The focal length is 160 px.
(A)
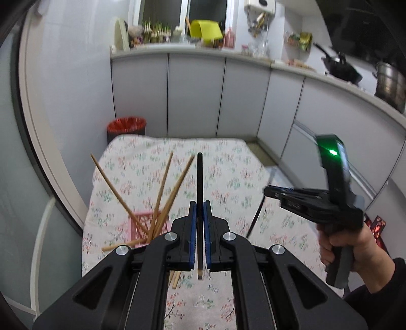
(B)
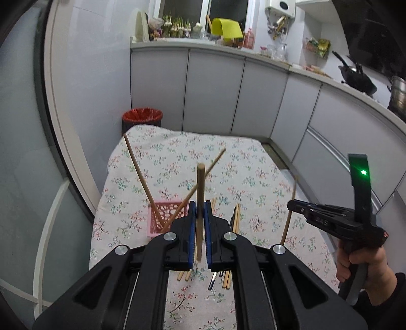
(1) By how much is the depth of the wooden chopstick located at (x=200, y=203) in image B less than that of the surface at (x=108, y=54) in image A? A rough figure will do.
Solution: 56 centimeters
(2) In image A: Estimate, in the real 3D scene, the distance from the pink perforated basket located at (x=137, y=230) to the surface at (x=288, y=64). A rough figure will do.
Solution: 168 centimeters
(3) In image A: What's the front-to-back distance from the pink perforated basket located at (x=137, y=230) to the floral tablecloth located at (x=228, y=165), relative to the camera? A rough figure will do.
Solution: 30 centimeters
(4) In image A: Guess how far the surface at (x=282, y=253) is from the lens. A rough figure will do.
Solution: 6 centimeters
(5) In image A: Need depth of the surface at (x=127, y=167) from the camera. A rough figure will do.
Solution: 51 centimeters
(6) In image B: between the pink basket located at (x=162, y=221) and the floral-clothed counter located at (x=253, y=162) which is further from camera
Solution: The floral-clothed counter
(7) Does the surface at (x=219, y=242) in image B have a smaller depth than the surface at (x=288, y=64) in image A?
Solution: Yes
